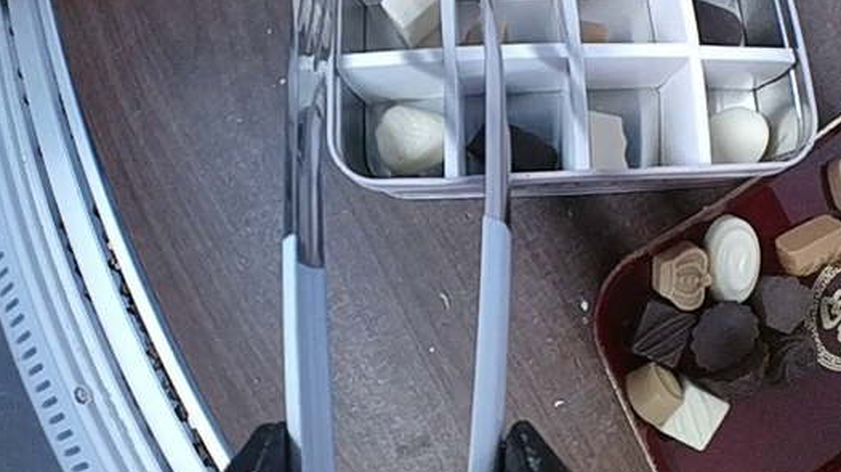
<question>Swinging the camera right or left would put the dark red tray at (796,450) farther from the centre of view. Which is it?</question>
<answer>left</answer>
<question>Where would you grab the dark red tray at (796,450), its right or left side, to pull it out toward the nearest side edge of the image?</question>
<answer>right</answer>
